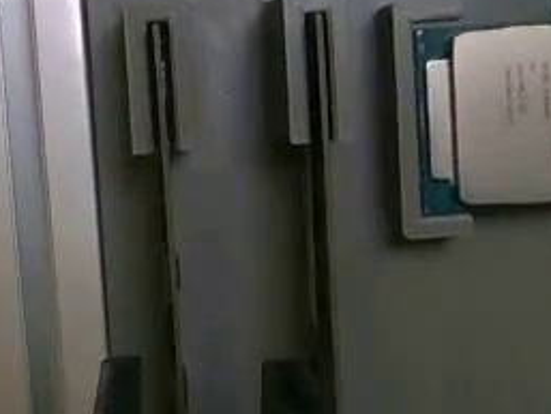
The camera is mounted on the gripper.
Based on this photo, what's the distance between point (153, 61) and point (221, 271) (cm)? Answer: 5.9 cm.
the camera and point (494, 106) less than 10 cm apart? Yes or no? Answer: No.
How far back from the lens is point (189, 209) (cm)? Answer: 21.8 cm.
Point (153, 61) vs point (434, 277): is the first one farther from the camera? Yes or no? Answer: No.
From where this photo was taken, how far away is point (519, 136) (cm)? Answer: 21.4 cm.
